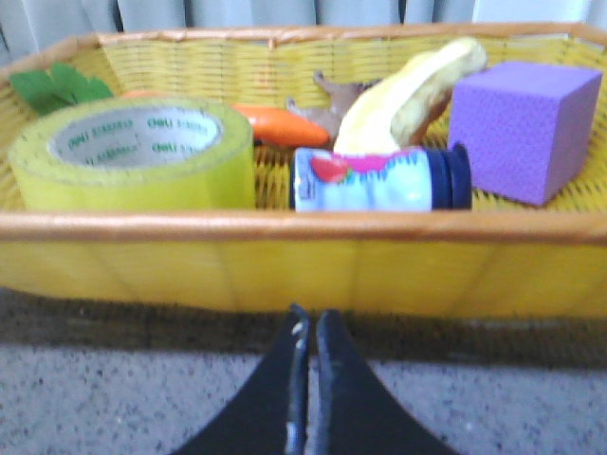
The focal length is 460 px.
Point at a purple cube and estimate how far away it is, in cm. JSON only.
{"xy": [522, 128], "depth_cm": 25.1}
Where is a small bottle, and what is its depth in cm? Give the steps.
Pixel: (379, 181)
Endpoints: (292, 182), (470, 177)
Apparent size = sqrt((470 - 292)^2 + (182 - 177)^2) = 178 px
Actual size ≈ 7.9 cm
Distance = focal length * actual size / apparent size = 460 * 7.9 / 178 = 20.4 cm
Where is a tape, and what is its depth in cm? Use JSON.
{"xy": [134, 156], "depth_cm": 27.7}
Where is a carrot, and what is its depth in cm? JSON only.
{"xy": [280, 126], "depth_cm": 30.9}
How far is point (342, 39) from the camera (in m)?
0.378
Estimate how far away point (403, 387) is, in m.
0.173
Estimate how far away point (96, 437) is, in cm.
15.8
